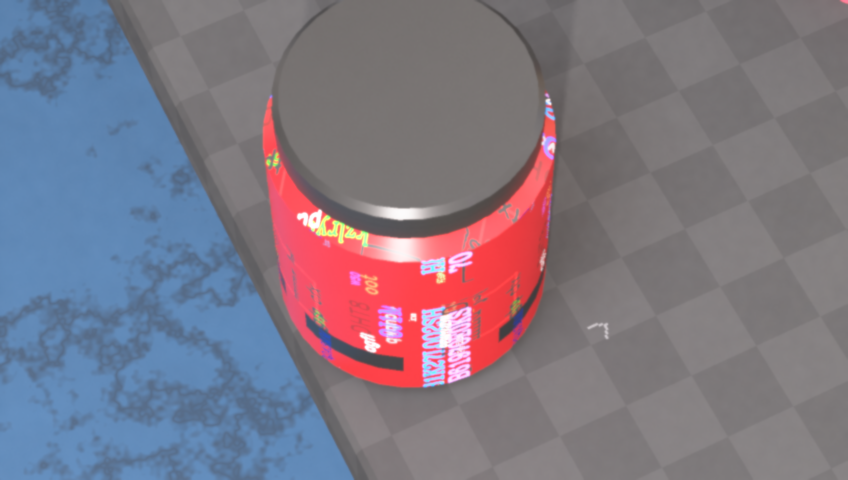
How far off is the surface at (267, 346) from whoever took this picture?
Roughly 62.2 in.

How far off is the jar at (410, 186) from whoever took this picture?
Roughly 26.7 in.

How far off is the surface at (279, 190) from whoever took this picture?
Roughly 27.6 in.

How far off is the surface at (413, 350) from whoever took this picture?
Roughly 29.1 in.

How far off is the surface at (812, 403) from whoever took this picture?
Roughly 30.1 in.

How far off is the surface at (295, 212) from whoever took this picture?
Roughly 27.5 in.

